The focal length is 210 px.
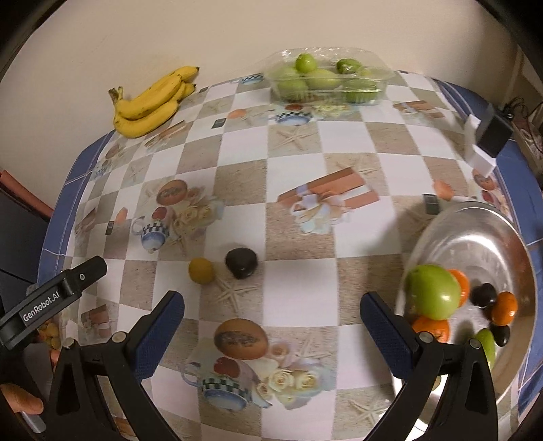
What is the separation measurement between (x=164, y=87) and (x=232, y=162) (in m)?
0.248

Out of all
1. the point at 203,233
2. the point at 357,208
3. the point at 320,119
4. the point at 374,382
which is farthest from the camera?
the point at 320,119

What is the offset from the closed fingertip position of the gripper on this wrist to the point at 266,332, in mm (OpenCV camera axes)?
(-4, 52, 42)

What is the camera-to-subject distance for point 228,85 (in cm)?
34.0

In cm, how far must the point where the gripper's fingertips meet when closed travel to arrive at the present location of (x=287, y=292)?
5.6

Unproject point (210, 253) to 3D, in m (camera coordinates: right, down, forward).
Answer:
(-0.062, 0.021, 0.210)

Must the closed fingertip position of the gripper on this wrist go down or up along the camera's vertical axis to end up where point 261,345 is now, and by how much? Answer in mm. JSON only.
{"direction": "down", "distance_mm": 64}

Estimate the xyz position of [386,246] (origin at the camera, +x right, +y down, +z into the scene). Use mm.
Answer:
(109, 12, 175)

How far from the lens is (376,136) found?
22.1 centimetres

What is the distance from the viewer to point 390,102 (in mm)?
241

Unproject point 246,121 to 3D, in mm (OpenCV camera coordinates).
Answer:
(-35, -165, 274)

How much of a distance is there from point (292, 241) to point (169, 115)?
349 mm

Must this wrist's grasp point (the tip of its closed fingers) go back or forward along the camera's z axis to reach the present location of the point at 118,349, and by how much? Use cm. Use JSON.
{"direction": "back", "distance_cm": 7.6}

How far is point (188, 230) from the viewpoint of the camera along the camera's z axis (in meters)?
0.226

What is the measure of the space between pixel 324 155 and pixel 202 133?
0.631 feet

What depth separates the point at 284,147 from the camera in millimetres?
240

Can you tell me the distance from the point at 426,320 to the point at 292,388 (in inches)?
5.03

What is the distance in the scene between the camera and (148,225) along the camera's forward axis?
24.4 cm

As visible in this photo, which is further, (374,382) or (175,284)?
(175,284)

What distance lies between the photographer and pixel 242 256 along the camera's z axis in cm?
18.0

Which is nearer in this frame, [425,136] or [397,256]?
[397,256]

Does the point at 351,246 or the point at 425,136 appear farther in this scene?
the point at 425,136

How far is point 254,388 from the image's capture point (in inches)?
5.98

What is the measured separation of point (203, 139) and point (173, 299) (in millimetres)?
262

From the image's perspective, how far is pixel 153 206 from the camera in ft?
0.834

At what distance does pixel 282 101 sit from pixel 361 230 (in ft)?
0.774

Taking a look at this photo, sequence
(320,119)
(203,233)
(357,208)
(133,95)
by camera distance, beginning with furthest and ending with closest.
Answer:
1. (133,95)
2. (320,119)
3. (203,233)
4. (357,208)
